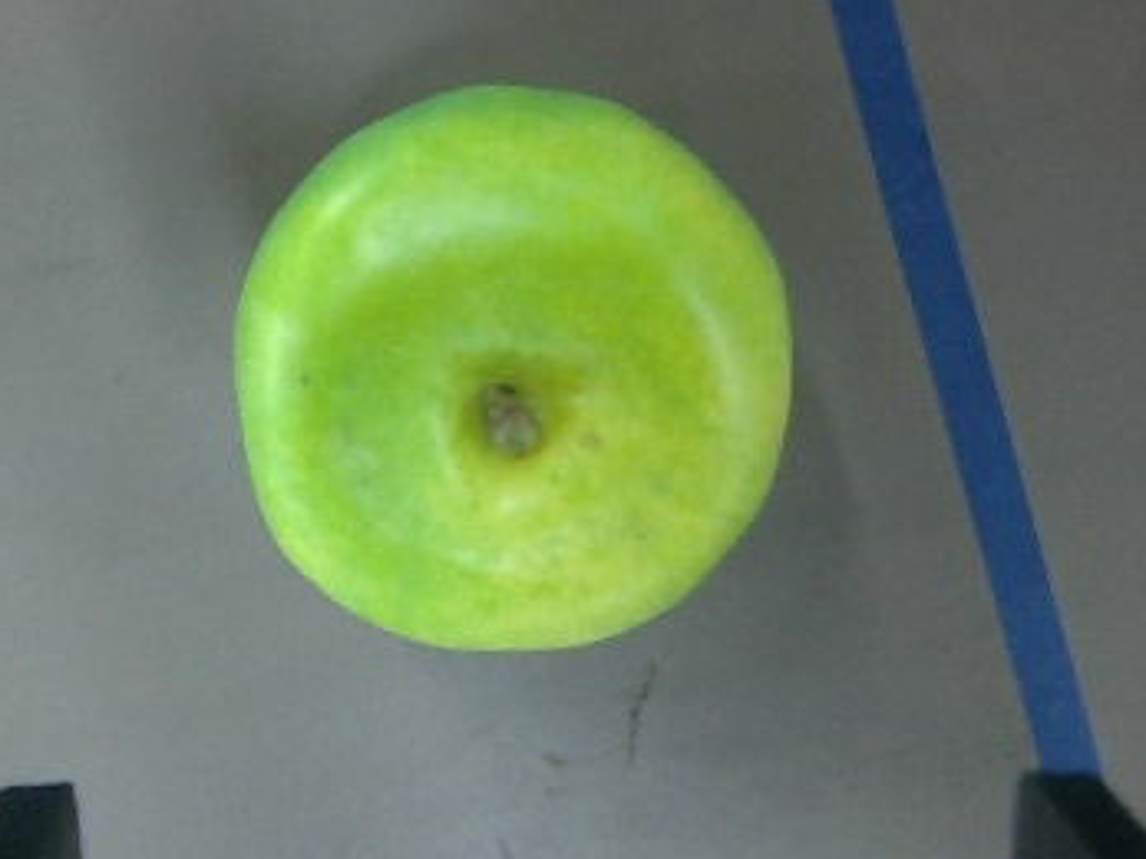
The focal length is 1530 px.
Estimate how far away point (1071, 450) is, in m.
0.260
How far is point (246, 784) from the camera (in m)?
0.276
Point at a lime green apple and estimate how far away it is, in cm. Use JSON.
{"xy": [516, 325], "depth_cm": 19.7}
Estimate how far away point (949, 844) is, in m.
0.271
